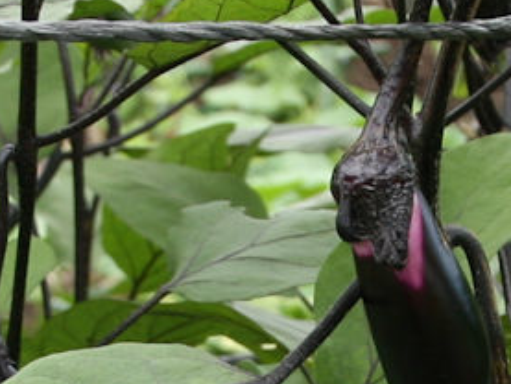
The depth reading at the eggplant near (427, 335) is 0.72 meters.
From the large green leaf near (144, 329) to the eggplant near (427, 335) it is 0.34 meters.
